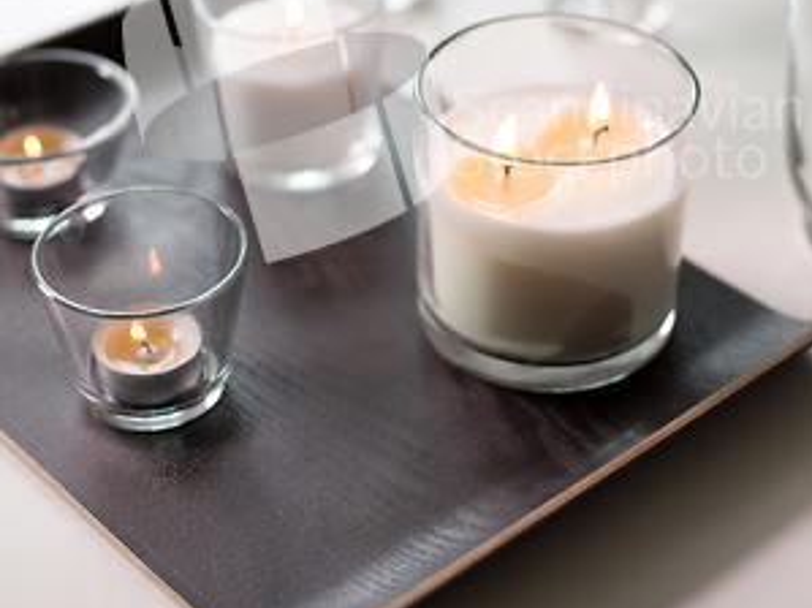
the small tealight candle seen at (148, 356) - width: 3.6 centimetres
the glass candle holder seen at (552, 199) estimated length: 13.1 centimetres
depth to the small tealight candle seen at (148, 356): 74.2 centimetres
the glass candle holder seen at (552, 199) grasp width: 9.1 centimetres
